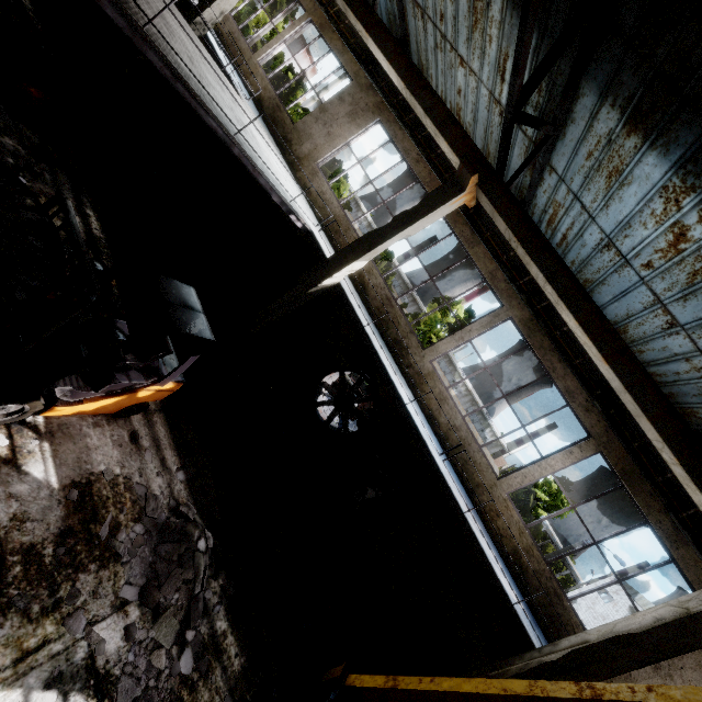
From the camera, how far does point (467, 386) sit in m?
51.1

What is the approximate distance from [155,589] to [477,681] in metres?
5.32

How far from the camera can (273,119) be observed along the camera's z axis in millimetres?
13422

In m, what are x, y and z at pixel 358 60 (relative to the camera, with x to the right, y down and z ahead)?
(0.26, -10.41, 12.59)

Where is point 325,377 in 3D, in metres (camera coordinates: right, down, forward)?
(-0.83, 0.87, 11.32)

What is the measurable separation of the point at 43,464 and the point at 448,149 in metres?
9.54

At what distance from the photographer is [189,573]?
5363 mm

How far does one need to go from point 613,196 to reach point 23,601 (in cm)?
1070

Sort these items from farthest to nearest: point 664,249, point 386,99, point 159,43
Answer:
point 386,99 > point 664,249 > point 159,43

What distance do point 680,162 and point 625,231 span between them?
1903mm

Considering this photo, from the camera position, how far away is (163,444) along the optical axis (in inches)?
260

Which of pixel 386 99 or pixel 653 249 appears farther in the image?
pixel 386 99

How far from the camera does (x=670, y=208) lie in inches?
225

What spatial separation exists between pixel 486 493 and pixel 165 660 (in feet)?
25.7

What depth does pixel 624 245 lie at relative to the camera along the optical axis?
23.5 feet

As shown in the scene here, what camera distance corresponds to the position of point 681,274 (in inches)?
245

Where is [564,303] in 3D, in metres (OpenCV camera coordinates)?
(4.17, -0.93, 6.86)

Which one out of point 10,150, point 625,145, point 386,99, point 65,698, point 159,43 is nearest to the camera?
point 65,698

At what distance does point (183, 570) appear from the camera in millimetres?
5316

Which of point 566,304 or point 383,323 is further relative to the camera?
point 383,323

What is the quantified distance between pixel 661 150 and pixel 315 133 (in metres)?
10.8

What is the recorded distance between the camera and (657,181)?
5688 mm

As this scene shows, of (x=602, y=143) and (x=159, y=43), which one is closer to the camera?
(x=159, y=43)
